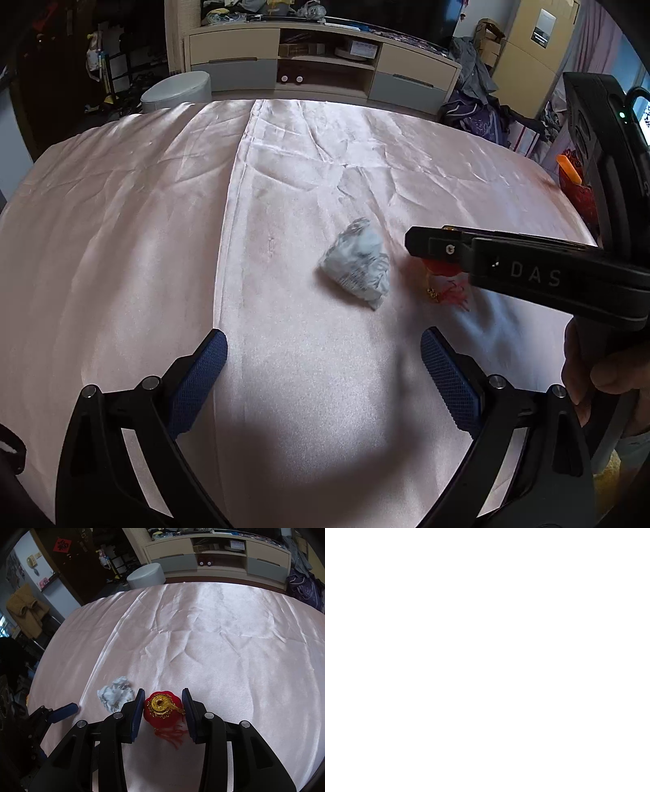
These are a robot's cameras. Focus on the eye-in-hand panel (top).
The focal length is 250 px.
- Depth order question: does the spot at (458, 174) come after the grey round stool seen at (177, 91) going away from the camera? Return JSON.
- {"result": false}
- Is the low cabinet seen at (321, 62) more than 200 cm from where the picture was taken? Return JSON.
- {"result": false}
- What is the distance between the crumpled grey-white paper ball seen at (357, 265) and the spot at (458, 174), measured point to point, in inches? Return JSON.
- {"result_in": 8.4}
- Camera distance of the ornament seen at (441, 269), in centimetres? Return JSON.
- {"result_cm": 14.4}
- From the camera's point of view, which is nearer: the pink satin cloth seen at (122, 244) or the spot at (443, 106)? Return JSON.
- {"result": "pink satin cloth seen at (122, 244)"}
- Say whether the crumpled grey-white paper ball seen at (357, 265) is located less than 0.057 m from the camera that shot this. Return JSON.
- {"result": false}
